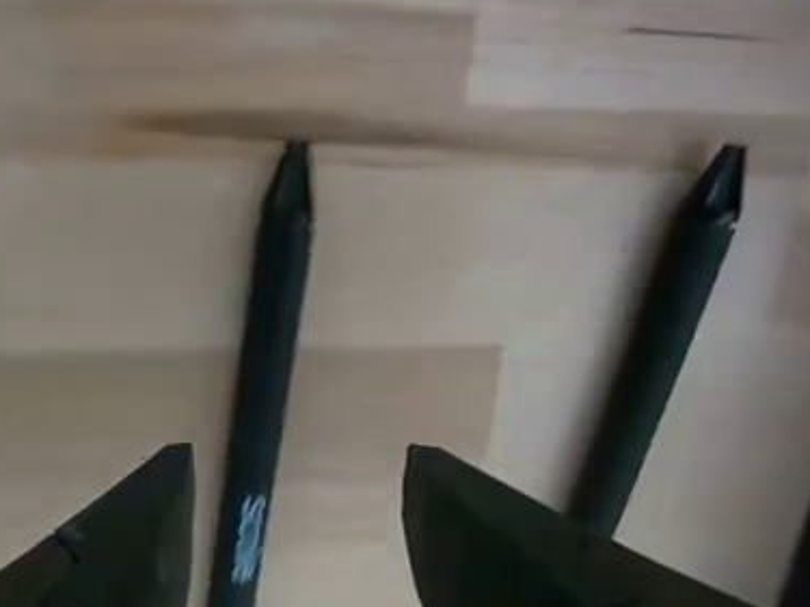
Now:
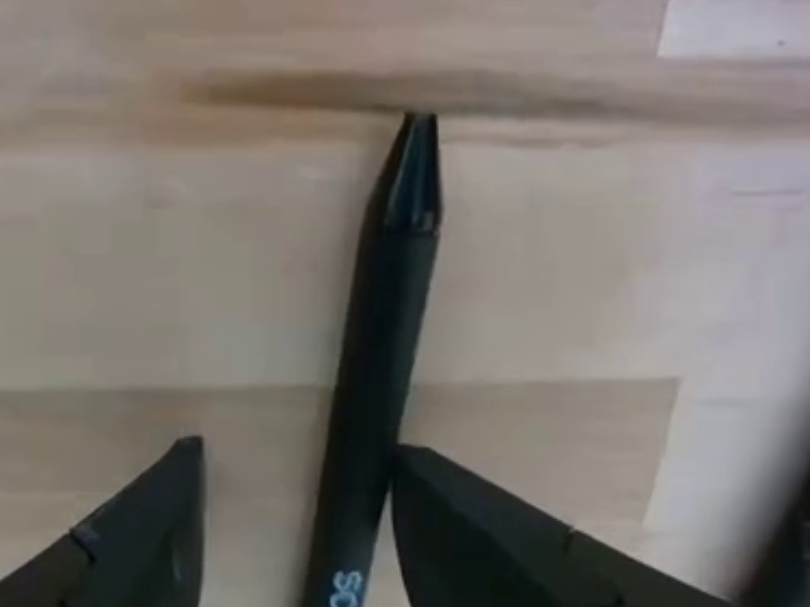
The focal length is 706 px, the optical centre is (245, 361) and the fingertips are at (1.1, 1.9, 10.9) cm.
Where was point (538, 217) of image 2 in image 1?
[388, 221]
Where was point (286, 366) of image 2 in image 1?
[197, 333]
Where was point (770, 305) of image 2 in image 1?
[560, 290]
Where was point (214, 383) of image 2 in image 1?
[140, 347]
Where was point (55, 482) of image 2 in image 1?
[11, 431]
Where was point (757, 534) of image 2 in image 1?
[570, 465]
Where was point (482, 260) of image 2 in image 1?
[348, 252]
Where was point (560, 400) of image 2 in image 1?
[413, 361]
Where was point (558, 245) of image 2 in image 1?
[404, 241]
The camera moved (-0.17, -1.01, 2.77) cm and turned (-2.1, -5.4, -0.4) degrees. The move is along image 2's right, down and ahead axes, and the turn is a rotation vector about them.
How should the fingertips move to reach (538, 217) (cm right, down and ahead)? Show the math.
Same point in image 1: (388, 221)
Lens distortion: small
Corrected for the turn = (388, 221) rotated by (2.1, 5.4, 0.4) degrees = (461, 191)
Shift in x = 461 − 538 = -77 px
Pixels from centre = 461 − 245 = 216 px
Depth = (focal length × move right − pixels from centre × move ahead) ÷ shift = (706 × (-0.17) − 216 × 2.77) ÷ (-77) = (-120.02 − 598.32) ÷ (-77) = -718.34 ÷ (-77) = 9.3 cm
Right of the camera = (x − centre x) × depth ÷ focal length = (538 − 245) × 9.3 ÷ 706 = 3.9 cm
Down from the camera = (y − centre y) × depth ÷ focal length = (217 − 361) × 9.3 ÷ 706 = -1.9 cm
From the fingertips = (right, down, depth) − fingertips = (3.9, -1.9, 9.3) − (1.1, 1.9, 10.9) = (2.8, -3.8, -1.6) cm
Between the fingers? no
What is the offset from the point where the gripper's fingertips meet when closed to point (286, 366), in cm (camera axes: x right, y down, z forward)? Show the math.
Same point in image 1: (197, 333)
Lens distortion: small
Corrected for the turn = (197, 333) rotated by (2.1, 5.4, 0.4) degrees = (264, 307)
Shift in y = 307 − 366 = -59 px
Pixels from centre = 307 − 361 = -54 px
Depth = (focal length × move down − pixels from centre × move ahead) ÷ shift = (706 × (-1.01) − (-54) × 2.77) ÷ (-59) = (-713.06 − (-149.58)) ÷ (-59) = -563.48 ÷ (-59) = 9.6 cm
Right of the camera = (x − centre x) × depth ÷ focal length = (286 − 245) × 9.6 ÷ 706 = 0.6 cm
Down from the camera = (y − centre y) × depth ÷ focal length = (366 − 361) × 9.6 ÷ 706 = 0.1 cm
From the fingertips = (right, down, depth) − fingertips = (0.6, 0.1, 9.6) − (1.1, 1.9, 10.9) = (-0.5, -1.8, -1.3) cm
Between the fingers? no
